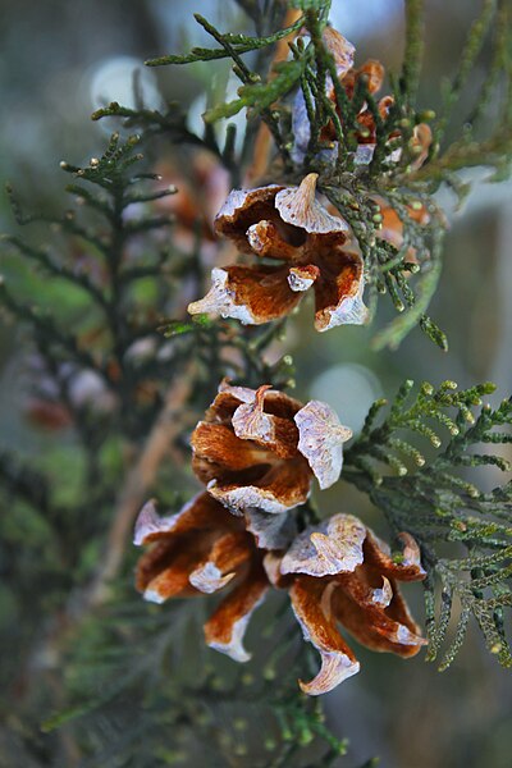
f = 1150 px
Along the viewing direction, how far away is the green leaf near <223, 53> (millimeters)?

Relative to the camera, the green leaf near <223, 53> sits at a depth of 152 mm.

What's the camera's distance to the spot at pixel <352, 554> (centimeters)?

The spot at pixel <352, 554> is at a depth of 15.2 cm.

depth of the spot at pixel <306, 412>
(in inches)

The spot at pixel <306, 412> lies at roughly 6.0 in from the camera.

